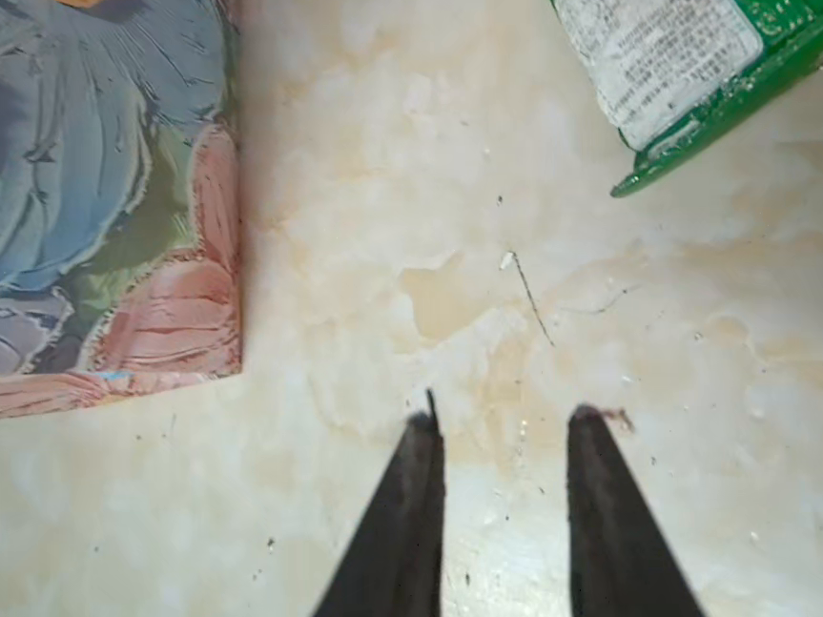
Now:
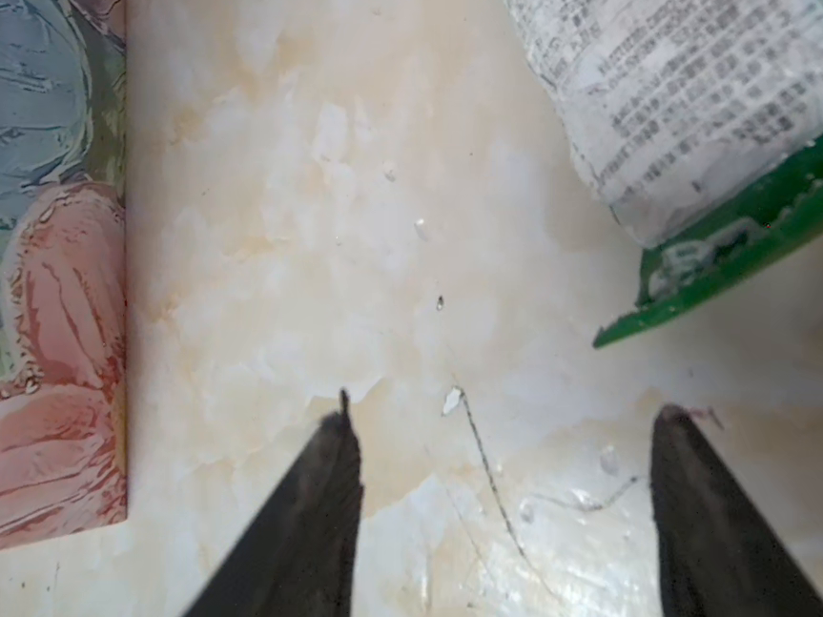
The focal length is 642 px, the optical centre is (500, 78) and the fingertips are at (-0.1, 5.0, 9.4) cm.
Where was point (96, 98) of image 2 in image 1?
[227, 67]
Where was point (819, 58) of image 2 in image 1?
[733, 36]
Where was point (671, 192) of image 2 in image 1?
[656, 110]
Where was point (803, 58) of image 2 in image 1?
[726, 36]
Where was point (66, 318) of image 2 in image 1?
[215, 216]
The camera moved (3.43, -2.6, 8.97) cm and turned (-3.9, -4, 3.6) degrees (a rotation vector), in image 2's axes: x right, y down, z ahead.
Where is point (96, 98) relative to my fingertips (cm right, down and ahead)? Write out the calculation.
Match in image 1: (227, 67)
Lens distortion: small
With the camera's turn undone = (227, 67) rotated by (3.9, 4, -3.6) degrees = (276, 39)
Shift in x = 276 − 96 = 180 px
Pixels from centre = 276 − 500 = -224 px
Depth = (focal length × move right − pixels from centre × move ahead) ÷ shift = (642 × 3.43 − (-224) × 8.97) ÷ 180 = (2202.06 − (-2009.28)) ÷ 180 = 4211.34 ÷ 180 = 23.4 cm
Right of the camera = (x − centre x) × depth ÷ focal length = (96 − 500) × 23.4 ÷ 642 = -14.7 cm
Down from the camera = (y − centre y) × depth ÷ focal length = (98 − 78) × 23.4 ÷ 642 = 0.7 cm
From the fingertips = (right, down, depth) − fingertips = (-14.7, 0.7, 23.4) − (-0.1, 5.0, 9.4) = (-14.6, -4.3, 14.0) cm
Between the fingers? no
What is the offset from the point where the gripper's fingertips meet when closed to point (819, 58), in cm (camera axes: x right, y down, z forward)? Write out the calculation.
Match in image 1: (733, 36)
Lens distortion: small
With the camera's turn undone = (733, 36) rotated by (3.9, 4, -3.6) degrees = (783, -27)
Shift in y = -27 − 58 = -85 px
Pixels from centre = -27 − 78 = -105 px
Depth = (focal length × move down − pixels from centre × move ahead) ÷ shift = (642 × (-2.6) − (-105) × 8.97) ÷ (-85) = (-1669.2 − (-941.85)) ÷ (-85) = -727.35 ÷ (-85) = 8.6 cm
Right of the camera = (x − centre x) × depth ÷ focal length = (819 − 500) × 8.6 ÷ 642 = 4.3 cm
Down from the camera = (y − centre y) × depth ÷ focal length = (58 − 78) × 8.6 ÷ 642 = -0.3 cm
From the fingertips = (right, down, depth) − fingertips = (4.3, -0.3, 8.6) − (-0.1, 5.0, 9.4) = (4.4, -5.3, -0.8) cm
Between the fingers? no
